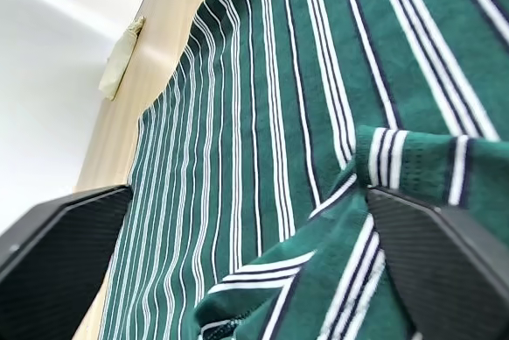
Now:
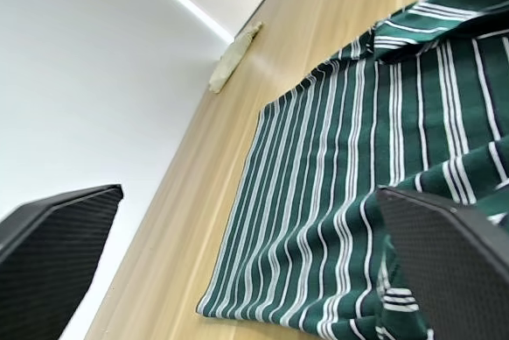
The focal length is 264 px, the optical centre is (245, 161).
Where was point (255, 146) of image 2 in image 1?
[137, 160]
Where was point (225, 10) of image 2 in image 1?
[105, 6]
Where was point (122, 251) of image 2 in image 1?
hidden
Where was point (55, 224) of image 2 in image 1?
on the gripper
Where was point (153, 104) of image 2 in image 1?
[36, 125]
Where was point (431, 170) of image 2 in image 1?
moved
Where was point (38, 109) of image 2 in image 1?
out of view
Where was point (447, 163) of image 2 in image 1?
moved
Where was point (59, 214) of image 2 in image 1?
on the gripper
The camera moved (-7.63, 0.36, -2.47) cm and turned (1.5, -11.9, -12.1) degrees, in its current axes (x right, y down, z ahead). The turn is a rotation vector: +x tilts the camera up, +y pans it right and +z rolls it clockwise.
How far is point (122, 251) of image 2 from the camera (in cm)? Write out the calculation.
Same point in image 1: hidden, so can't triangulate
Depth by eye ≈ 65.2 cm
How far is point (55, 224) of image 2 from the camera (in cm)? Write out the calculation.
Same point in image 1: it moves with the camera, so can't triangulate
Depth by eye ≈ 6.2 cm
